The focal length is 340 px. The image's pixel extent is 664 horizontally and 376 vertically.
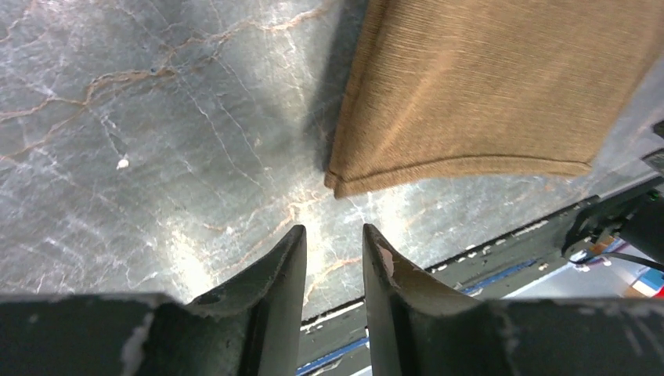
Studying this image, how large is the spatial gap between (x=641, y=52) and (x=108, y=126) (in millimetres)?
320

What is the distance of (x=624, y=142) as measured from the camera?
1.000 ft

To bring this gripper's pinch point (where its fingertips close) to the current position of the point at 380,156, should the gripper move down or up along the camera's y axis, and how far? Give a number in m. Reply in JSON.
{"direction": "up", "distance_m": 0.035}

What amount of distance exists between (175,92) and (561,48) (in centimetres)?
20.6

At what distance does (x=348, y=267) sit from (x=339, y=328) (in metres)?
0.07

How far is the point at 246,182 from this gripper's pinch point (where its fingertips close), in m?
0.05

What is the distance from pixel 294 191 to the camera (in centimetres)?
17.5

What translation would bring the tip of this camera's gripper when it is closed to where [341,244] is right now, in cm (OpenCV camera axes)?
(0.4, 1.7, 6.7)

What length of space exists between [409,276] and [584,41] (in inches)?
8.00

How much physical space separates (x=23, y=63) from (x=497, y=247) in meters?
0.34

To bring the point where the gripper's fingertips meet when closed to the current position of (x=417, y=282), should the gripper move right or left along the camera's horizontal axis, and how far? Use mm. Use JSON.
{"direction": "right", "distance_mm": 22}

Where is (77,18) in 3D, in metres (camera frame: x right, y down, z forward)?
(-0.078, -0.051, 0.101)

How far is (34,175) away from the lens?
0.12 metres

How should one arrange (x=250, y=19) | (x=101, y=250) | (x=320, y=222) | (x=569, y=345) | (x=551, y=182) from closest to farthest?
(x=569, y=345)
(x=250, y=19)
(x=101, y=250)
(x=320, y=222)
(x=551, y=182)

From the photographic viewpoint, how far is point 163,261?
0.17 meters

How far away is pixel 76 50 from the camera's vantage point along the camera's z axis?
10.5 centimetres

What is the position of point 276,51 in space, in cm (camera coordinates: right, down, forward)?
(-2.4, -5.3, 13.1)

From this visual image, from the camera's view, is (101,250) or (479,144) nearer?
(101,250)

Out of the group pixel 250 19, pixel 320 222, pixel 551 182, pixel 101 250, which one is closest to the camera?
pixel 250 19

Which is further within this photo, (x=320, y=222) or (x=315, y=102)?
(x=320, y=222)

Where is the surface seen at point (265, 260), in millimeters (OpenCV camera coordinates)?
(-22, 21, 101)

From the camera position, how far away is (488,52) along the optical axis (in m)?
0.17

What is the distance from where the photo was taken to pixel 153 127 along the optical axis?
12.7cm

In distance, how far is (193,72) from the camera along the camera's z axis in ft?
0.40

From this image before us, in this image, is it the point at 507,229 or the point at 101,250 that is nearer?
the point at 101,250

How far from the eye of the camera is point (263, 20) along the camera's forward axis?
0.402 ft

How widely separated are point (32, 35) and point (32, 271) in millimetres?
97
